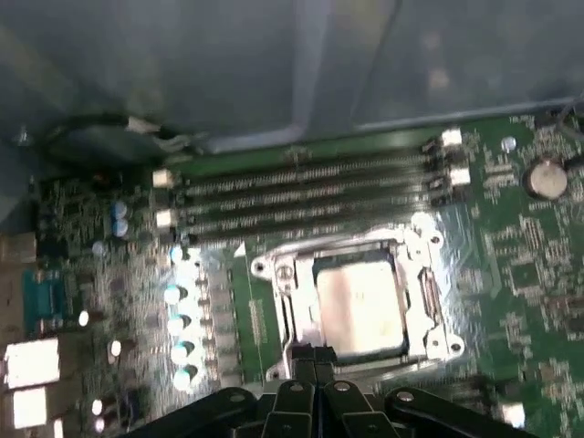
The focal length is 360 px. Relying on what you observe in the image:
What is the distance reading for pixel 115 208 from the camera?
0.187 m

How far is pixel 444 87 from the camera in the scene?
0.162 m

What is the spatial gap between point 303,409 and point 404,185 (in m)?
0.136

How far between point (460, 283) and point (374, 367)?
0.211 ft

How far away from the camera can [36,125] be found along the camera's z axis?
140 millimetres

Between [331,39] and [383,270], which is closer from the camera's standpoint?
[331,39]

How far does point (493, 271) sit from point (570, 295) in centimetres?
4.4

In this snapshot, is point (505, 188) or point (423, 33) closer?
point (423, 33)

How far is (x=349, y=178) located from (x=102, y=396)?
0.558 feet

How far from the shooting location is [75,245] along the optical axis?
0.192 metres

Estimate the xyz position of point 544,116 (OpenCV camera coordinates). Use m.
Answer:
(0.146, -0.062, 0.206)

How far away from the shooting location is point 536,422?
0.185 metres

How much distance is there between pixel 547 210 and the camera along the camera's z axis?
19.9 centimetres

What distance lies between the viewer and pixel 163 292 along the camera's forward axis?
0.190 meters

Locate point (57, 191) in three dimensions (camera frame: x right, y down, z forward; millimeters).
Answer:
(-129, -18, 196)

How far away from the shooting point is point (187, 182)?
7.61 inches

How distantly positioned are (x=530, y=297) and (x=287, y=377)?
0.137m

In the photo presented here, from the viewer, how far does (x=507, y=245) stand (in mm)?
196

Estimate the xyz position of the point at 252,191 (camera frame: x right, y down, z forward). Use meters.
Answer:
(-0.021, -0.017, 0.196)

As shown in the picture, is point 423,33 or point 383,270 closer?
point 423,33

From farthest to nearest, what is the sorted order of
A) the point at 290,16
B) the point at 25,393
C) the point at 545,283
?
the point at 545,283 → the point at 25,393 → the point at 290,16

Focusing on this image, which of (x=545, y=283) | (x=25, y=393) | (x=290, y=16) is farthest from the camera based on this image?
(x=545, y=283)

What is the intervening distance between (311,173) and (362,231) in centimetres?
4.2
